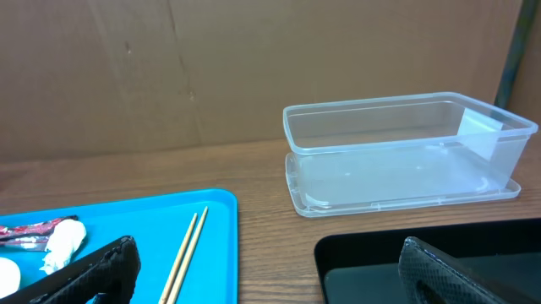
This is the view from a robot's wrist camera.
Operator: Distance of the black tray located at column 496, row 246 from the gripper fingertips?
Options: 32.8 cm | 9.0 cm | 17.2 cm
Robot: 32.8 cm
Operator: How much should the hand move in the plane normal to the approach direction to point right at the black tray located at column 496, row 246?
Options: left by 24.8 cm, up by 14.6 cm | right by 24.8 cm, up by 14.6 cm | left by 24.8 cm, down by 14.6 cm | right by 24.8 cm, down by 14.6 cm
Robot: right by 24.8 cm, down by 14.6 cm
